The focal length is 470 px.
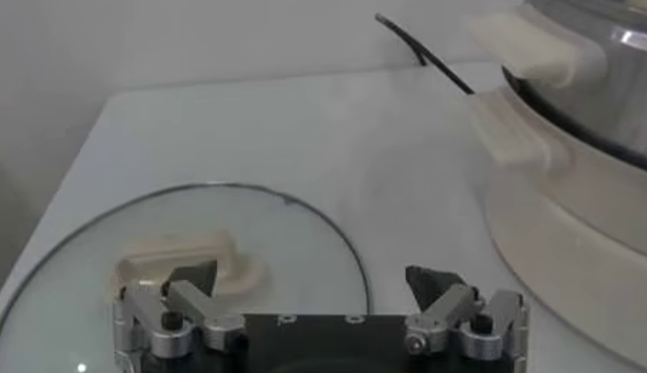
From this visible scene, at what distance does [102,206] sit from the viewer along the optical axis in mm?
460

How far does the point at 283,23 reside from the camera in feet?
2.05

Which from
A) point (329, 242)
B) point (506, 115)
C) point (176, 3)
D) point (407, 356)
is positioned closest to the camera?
point (407, 356)

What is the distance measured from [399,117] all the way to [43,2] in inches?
18.71

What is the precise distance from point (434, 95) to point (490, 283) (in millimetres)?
309

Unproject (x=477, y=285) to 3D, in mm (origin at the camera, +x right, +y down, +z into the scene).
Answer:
(122, 78, 390)

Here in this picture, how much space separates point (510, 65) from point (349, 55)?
42.7cm

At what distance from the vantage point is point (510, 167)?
0.31 m

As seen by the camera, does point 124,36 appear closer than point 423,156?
No

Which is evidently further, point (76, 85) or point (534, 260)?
point (76, 85)

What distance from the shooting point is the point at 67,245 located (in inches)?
16.21

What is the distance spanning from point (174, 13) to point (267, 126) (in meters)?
0.20

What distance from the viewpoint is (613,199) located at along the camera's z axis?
0.28 metres

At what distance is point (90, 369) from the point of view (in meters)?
0.32

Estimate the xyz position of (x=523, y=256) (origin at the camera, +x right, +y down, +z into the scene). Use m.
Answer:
(0.152, 0.053, 0.373)

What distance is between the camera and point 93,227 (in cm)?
42.9

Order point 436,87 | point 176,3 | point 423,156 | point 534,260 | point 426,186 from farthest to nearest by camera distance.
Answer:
point 436,87, point 176,3, point 423,156, point 426,186, point 534,260

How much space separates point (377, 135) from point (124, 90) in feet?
1.21

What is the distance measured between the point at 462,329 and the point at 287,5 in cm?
53.9

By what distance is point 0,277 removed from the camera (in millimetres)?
830

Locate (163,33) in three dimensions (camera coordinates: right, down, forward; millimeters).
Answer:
(-216, -206, 609)

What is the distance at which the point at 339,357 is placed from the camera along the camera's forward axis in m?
0.15

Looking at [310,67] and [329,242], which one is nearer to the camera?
[329,242]
